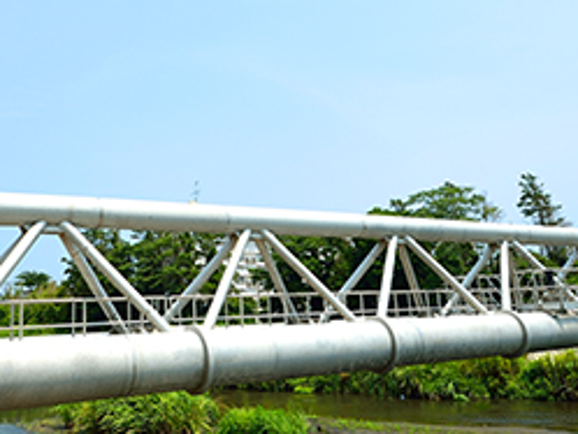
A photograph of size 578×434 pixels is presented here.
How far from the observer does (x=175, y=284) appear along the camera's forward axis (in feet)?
181

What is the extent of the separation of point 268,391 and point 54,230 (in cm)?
3327

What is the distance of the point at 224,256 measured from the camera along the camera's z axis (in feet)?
53.6

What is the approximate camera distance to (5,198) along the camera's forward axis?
12560 mm

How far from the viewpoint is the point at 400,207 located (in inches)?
2154

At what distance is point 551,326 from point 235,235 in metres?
10.8

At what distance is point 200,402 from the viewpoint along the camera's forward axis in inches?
1211

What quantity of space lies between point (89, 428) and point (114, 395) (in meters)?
18.9

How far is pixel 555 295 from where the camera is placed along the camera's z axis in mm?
23837

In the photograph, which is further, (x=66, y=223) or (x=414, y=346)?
(x=414, y=346)

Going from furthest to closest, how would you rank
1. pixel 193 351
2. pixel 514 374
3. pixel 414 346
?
pixel 514 374 > pixel 414 346 > pixel 193 351

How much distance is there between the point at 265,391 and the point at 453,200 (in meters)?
22.3

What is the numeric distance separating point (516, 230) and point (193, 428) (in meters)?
15.9

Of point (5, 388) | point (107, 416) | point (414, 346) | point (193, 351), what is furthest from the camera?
point (107, 416)

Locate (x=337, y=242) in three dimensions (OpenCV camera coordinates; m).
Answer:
(3.63, 2.03, 55.26)

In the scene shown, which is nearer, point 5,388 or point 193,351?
point 5,388

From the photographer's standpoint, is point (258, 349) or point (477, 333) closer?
point (258, 349)

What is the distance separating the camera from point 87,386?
12.1m

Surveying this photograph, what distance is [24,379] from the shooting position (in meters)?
11.4

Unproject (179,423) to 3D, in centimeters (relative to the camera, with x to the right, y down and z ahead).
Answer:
(-483, 889, 2916)

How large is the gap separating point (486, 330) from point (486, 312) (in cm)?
89

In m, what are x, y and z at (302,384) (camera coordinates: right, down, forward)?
(0.65, 10.76, 44.50)

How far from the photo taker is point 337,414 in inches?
1402
